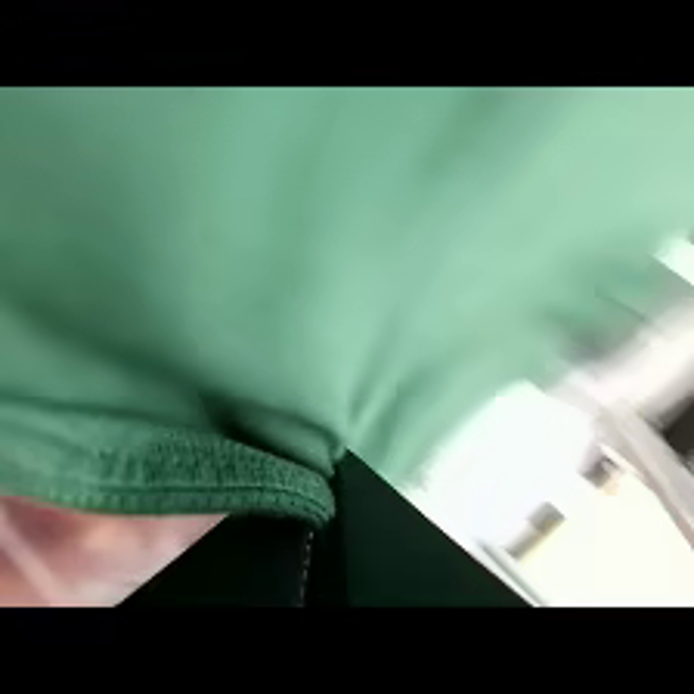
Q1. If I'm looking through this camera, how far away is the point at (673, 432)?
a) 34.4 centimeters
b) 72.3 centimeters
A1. b

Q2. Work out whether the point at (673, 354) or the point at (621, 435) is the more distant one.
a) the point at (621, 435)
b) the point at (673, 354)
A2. b

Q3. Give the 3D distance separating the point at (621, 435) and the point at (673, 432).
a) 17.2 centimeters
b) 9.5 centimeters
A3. a

